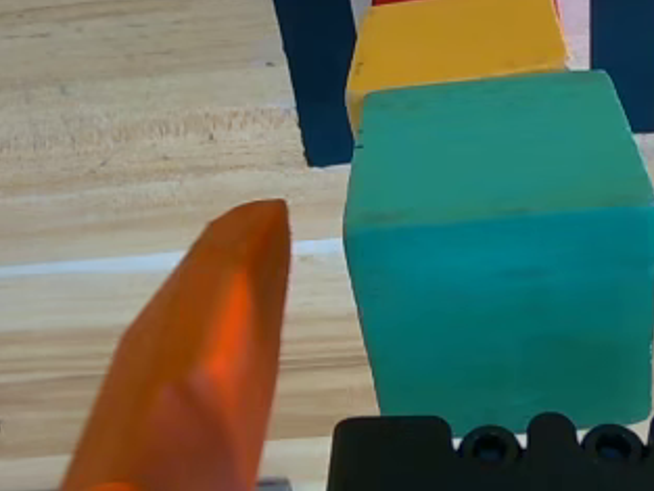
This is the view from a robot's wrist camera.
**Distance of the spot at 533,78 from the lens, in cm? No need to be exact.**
The camera is 13 cm from the spot at 533,78.

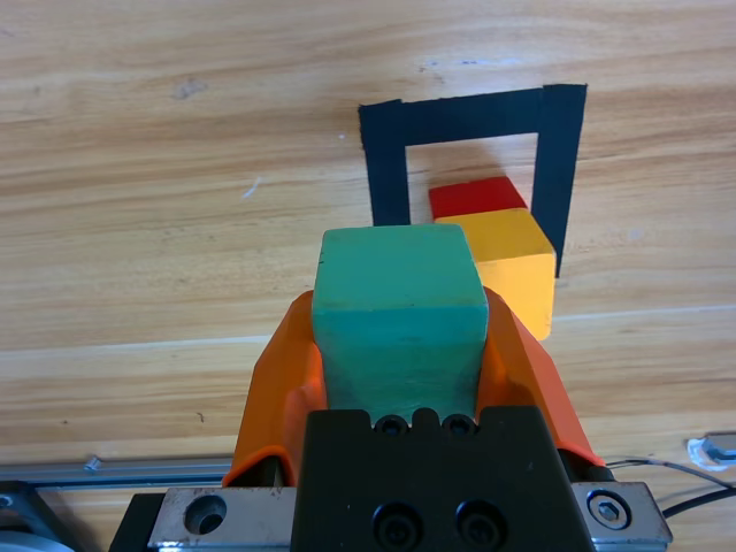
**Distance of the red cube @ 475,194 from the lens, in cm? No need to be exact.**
The camera is 21 cm from the red cube @ 475,194.

